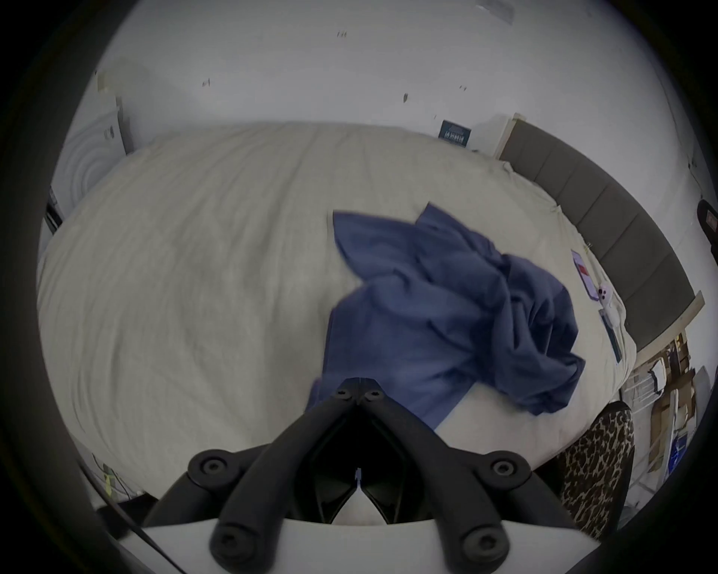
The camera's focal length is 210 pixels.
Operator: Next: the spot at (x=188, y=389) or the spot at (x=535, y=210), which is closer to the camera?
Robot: The spot at (x=188, y=389)
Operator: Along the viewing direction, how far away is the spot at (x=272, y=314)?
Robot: 19cm
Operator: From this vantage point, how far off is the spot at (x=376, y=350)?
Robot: 18cm
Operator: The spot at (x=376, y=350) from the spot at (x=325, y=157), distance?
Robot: 44cm
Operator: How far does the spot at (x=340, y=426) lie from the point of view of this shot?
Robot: 7cm
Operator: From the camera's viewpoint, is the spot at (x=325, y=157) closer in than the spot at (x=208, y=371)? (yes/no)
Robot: No
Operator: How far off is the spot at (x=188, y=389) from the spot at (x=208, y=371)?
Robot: 3cm
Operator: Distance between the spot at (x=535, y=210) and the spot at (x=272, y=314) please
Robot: 76cm
